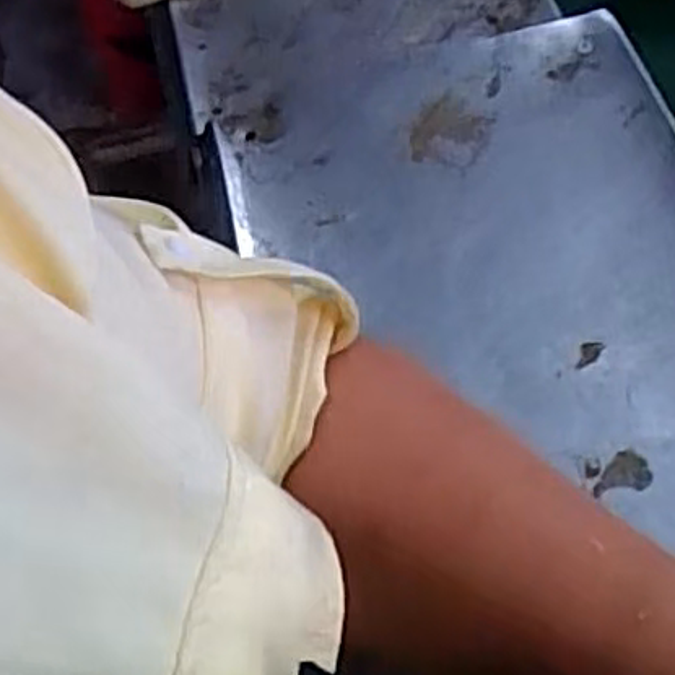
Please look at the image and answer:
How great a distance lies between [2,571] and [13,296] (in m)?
0.06

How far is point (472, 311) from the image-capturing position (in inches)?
19.56

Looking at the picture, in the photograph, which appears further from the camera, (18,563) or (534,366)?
(534,366)

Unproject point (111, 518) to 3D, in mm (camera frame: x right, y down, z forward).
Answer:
(-50, 40, 233)

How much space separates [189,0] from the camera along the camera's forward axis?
0.66m

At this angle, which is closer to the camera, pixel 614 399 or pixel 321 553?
pixel 321 553

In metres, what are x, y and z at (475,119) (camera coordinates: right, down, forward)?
(0.075, -0.118, 0.558)

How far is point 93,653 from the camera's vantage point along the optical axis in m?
0.23

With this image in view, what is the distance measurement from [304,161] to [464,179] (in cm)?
8.8

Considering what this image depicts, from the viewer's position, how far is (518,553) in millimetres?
291

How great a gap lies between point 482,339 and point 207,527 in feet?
0.85

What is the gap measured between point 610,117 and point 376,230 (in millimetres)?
135

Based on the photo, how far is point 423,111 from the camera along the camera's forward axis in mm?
565

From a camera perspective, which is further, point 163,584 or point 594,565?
point 594,565

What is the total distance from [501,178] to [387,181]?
0.06m

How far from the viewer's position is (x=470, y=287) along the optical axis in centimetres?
50.6

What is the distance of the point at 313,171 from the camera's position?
556 millimetres

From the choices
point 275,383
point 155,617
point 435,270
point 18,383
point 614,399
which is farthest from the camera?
point 435,270

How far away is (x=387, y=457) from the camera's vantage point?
32.0 centimetres

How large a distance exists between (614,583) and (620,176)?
28.7 centimetres

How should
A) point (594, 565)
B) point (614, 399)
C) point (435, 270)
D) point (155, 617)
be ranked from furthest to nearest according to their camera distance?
1. point (435, 270)
2. point (614, 399)
3. point (594, 565)
4. point (155, 617)

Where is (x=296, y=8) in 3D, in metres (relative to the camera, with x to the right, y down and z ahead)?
(-0.026, -0.212, 0.655)

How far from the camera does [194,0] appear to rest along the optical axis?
664 mm
